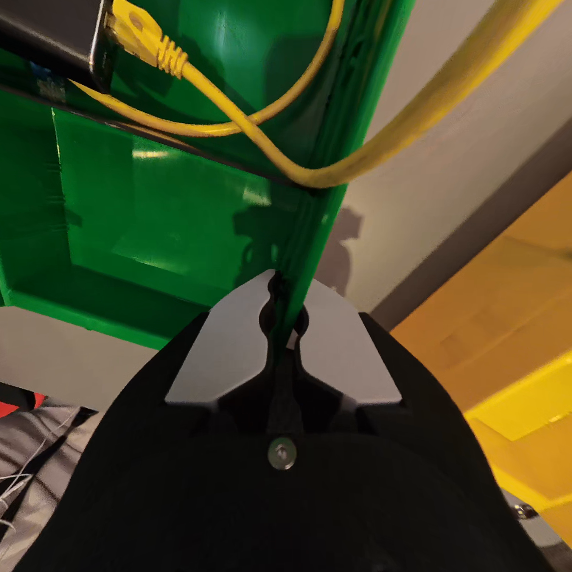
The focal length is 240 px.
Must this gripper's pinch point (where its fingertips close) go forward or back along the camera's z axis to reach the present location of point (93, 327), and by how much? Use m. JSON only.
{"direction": "forward", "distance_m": 0.040}

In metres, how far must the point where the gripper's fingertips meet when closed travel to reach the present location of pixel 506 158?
0.16

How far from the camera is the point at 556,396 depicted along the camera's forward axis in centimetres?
21.8

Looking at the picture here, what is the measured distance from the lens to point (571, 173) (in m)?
0.15

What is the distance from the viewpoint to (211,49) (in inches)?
5.43

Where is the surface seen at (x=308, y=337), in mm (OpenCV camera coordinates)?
(8, 18, 84)

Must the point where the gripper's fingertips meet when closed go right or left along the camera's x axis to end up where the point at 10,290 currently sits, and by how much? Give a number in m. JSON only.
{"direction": "left", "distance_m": 0.199}

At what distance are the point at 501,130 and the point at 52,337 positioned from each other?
0.44 metres

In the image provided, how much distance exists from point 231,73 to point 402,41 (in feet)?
0.32

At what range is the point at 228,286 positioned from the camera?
0.21 m

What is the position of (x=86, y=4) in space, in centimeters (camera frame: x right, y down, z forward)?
(-7.0, -9.9, 8.4)

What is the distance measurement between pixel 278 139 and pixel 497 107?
13.0 centimetres

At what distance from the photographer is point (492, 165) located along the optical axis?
154mm

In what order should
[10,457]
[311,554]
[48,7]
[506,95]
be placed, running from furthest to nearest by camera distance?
[10,457]
[506,95]
[48,7]
[311,554]

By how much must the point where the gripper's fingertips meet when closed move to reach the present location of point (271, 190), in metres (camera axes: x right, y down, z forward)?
(-0.008, -0.061, 0.024)

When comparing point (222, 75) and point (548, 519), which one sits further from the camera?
point (548, 519)

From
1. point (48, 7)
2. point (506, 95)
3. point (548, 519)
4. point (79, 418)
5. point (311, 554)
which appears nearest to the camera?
point (311, 554)

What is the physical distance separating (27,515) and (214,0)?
0.57m

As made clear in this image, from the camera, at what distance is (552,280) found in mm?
116

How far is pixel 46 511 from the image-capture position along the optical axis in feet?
1.06

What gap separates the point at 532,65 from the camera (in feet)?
0.43

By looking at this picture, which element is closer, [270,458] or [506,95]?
[270,458]

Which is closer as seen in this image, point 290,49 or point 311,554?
point 311,554

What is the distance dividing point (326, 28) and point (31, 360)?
0.43 metres

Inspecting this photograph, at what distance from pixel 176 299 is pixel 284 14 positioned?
205 mm

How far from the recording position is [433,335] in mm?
163

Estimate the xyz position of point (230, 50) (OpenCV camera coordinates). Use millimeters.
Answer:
(-32, -135, 138)
